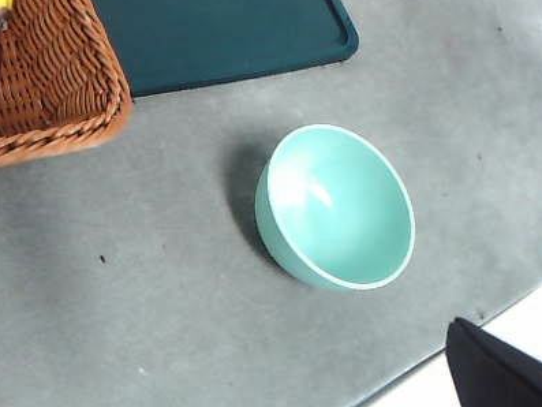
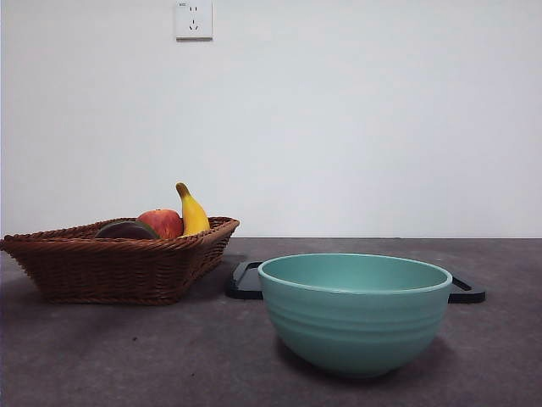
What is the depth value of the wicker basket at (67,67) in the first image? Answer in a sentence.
Judging by eye, the wicker basket at (67,67) in the first image is 0.377 m from the camera.
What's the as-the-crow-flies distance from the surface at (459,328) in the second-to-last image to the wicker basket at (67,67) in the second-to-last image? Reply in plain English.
Straight-line distance, the surface at (459,328) in the second-to-last image to the wicker basket at (67,67) in the second-to-last image: 0.322 m.
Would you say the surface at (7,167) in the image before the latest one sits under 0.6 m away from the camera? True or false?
True
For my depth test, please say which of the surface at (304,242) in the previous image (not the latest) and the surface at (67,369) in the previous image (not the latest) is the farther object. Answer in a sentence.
Comparing the surface at (67,369) in the previous image (not the latest) and the surface at (304,242) in the previous image (not the latest), the more distant object is the surface at (304,242) in the previous image (not the latest).
